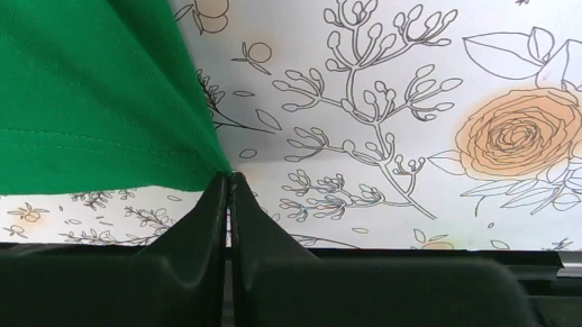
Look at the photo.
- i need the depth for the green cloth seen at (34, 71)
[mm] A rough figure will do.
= 138
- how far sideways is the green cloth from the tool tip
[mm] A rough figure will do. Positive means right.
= -61
